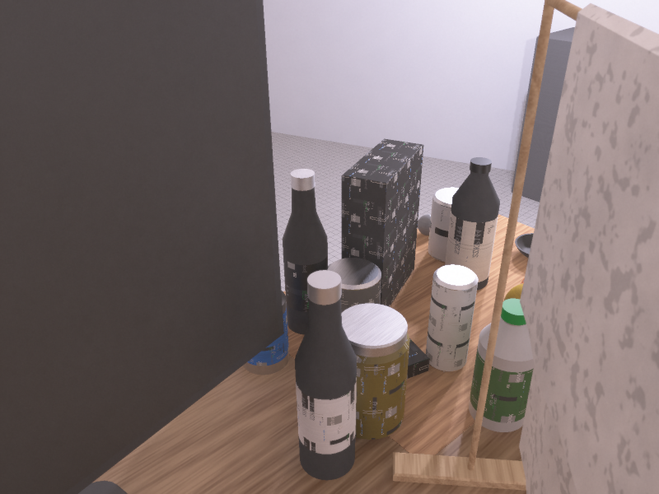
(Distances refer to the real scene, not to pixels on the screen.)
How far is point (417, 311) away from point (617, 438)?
62.6 centimetres

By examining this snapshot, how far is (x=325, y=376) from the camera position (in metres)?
0.528

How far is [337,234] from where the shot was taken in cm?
275.3

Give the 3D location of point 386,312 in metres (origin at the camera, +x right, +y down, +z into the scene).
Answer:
(0.062, 0.071, 0.623)

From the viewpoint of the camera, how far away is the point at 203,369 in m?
0.543

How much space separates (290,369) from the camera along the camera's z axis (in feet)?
2.443

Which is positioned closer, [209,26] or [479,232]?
[209,26]

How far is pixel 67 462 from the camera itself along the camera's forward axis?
1.455 feet

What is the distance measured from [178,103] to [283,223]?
243.0 centimetres

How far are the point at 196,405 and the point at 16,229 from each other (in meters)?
0.393

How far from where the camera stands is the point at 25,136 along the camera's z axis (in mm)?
344

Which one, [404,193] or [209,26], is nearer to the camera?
[209,26]

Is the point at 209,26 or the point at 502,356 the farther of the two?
the point at 502,356

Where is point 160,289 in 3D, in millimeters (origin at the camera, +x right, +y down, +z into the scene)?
(-138, 35, 468)

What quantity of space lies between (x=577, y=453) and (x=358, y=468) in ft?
1.254

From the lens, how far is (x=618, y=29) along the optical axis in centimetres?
25.0

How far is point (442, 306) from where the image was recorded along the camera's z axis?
2.251 ft

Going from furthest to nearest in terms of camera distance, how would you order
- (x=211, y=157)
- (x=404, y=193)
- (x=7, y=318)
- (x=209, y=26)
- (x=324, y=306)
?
(x=404, y=193) → (x=324, y=306) → (x=211, y=157) → (x=209, y=26) → (x=7, y=318)

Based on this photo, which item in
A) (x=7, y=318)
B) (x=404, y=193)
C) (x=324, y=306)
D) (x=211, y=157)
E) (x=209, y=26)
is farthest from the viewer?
(x=404, y=193)

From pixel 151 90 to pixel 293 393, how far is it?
0.428 metres

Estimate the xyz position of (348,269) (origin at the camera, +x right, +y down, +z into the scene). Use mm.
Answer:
(25, 29, 745)

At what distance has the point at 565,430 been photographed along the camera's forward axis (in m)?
0.284

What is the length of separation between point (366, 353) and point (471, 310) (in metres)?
0.178
